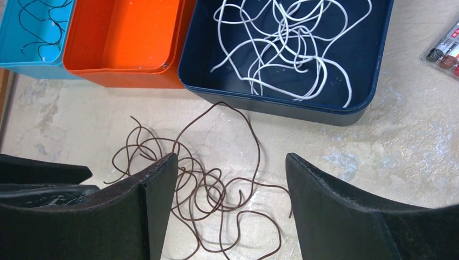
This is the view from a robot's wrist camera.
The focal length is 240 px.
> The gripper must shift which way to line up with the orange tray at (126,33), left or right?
left
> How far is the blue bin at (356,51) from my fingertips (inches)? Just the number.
7.1
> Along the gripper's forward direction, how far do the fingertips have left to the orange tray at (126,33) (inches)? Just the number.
10.5
